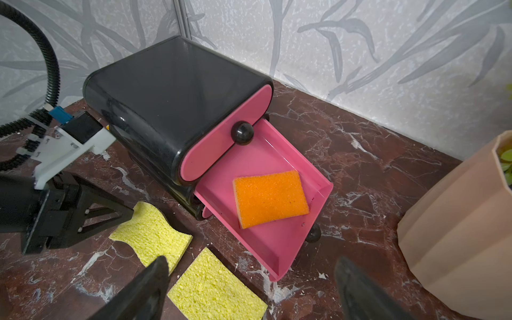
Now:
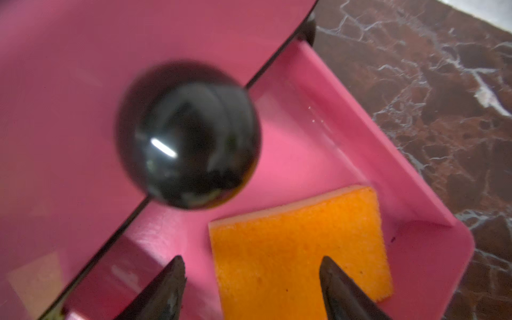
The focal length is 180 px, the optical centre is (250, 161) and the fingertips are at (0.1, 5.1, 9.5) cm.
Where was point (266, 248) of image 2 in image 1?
[255, 187]
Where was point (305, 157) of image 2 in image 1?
[269, 160]
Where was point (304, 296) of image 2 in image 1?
[270, 206]
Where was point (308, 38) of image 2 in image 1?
[267, 118]
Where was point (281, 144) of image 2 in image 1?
[259, 155]
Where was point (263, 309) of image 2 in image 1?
[254, 209]
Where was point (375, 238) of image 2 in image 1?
[299, 189]
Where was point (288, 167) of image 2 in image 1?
[263, 163]
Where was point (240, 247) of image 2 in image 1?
[246, 185]
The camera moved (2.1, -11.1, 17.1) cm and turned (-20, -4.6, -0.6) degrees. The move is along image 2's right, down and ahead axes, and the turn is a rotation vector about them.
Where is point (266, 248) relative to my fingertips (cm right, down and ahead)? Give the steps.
Match in image 1: (255, 187)
Lens distortion: small
Without the rotation = (255, 187) rotated by (20, 4.6, 0.6) degrees = (270, 124)
Disparity in y = 124 - 248 = -124 px
Pixels from centre = 124 - 161 = -37 px
Depth = (focal length * move down - pixels from centre * move ahead) / disparity = (180 * (-11.1) - (-37) * 17.1) / (-124) = (-1998 - (-632.7)) / (-124) = -1365.3 / (-124) = 11.0 cm
Right of the camera ~ 1.0 cm
Down from the camera ~ 5.0 cm
From the fingertips = (right, down, depth) - fingertips = (1.0, 5.0, 11.0) - (0.1, 5.1, 9.5) = (0.9, -0.1, 1.5) cm
Is that point where the fingertips would close? maybe
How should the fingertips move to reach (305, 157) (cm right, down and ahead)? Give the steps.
Match in image 1: (269, 160)
Lens distortion: small
Without the rotation = (269, 160) rotated by (20, 4.6, 0.6) degrees = (286, 94)
Disparity in y = 94 - 157 = -63 px
Pixels from centre = 94 - 161 = -67 px
Depth = (focal length * move down - pixels from centre * move ahead) / disparity = (180 * (-11.1) - (-67) * 17.1) / (-63) = (-1998 - (-1145.7)) / (-63) = -852.3 / (-63) = 13.5 cm
Right of the camera = (x - centre x) * depth / focal length = (305 - 250) * 13.5 / 180 = 4.1 cm
Down from the camera = (y - centre y) * depth / focal length = (157 - 161) * 13.5 / 180 = -0.3 cm
From the fingertips = (right, down, depth) - fingertips = (4.1, -0.3, 13.5) - (0.1, 5.1, 9.5) = (4.0, -5.4, 4.0) cm
Is that point where the fingertips would close? no
